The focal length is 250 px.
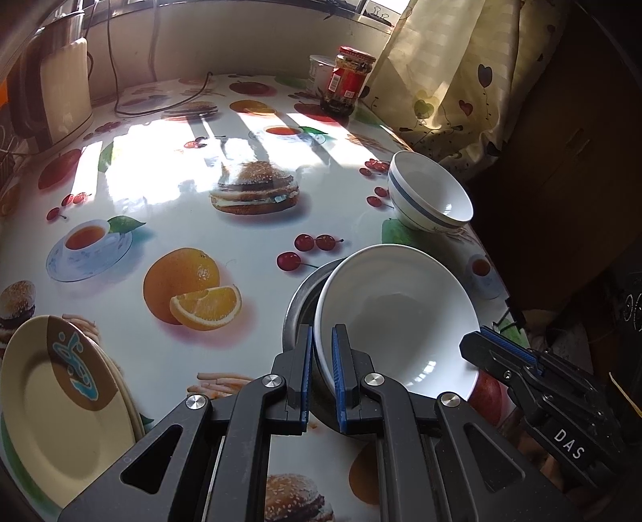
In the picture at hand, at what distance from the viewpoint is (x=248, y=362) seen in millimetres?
158

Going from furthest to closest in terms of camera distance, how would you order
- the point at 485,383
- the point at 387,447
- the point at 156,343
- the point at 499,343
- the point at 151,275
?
the point at 485,383, the point at 151,275, the point at 156,343, the point at 499,343, the point at 387,447

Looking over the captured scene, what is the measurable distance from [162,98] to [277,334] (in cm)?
45.4

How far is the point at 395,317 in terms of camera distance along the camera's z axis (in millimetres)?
160

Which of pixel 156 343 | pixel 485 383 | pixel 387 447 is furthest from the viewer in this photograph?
pixel 485 383

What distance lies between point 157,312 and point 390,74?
0.650 m

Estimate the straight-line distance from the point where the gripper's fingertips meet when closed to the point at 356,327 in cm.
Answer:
3.1

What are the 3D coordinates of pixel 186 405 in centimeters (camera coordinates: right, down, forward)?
(-4.3, 4.4, 6.3)

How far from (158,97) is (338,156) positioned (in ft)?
1.193

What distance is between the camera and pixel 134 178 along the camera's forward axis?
201mm

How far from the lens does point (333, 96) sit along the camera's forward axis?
361mm

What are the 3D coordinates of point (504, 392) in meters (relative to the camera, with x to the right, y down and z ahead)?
(0.218, 0.144, 0.202)

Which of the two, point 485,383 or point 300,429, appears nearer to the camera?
point 300,429

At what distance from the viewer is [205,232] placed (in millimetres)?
198

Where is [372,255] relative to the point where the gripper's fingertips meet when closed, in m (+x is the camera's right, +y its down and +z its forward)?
(0.032, -0.043, 0.015)

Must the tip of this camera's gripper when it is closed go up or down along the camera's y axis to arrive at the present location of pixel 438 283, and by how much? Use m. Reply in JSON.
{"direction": "up", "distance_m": 0.025}

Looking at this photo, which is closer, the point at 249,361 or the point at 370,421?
the point at 370,421

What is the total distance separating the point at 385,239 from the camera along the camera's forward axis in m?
0.257

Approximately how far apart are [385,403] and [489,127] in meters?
0.711

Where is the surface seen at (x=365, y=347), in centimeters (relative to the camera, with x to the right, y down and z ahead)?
(3.0, 5.1, 15.3)

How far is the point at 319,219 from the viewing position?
24.3 centimetres

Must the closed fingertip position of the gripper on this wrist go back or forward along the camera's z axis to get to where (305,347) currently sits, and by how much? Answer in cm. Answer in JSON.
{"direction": "back", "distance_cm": 3.1}

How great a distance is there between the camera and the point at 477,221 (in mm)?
849

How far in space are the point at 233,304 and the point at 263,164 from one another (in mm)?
171

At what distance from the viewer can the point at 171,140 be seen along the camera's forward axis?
24.4 cm

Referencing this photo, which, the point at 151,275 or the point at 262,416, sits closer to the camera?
the point at 262,416

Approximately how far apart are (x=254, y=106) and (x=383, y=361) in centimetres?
41.2
